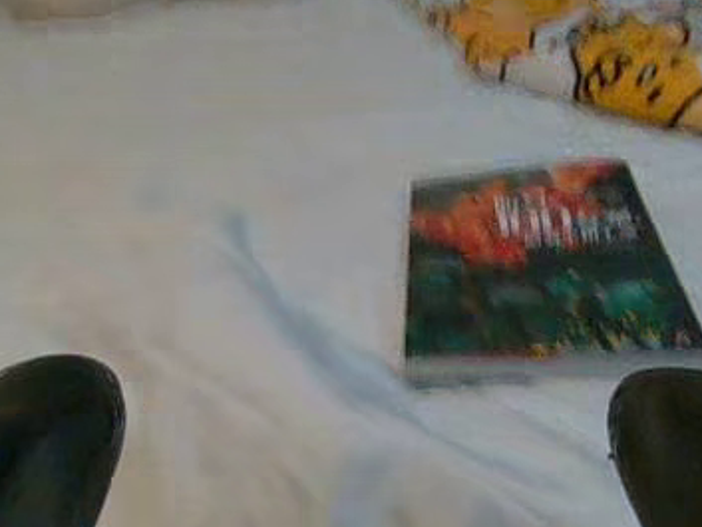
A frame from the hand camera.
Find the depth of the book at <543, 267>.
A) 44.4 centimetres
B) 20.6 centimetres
A
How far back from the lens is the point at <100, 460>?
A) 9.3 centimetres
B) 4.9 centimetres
A
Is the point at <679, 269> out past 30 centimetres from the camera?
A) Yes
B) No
A
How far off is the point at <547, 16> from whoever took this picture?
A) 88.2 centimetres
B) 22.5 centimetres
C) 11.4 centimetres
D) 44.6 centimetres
A
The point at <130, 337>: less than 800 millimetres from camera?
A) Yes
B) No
A
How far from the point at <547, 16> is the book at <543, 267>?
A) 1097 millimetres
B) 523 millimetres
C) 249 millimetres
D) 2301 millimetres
B
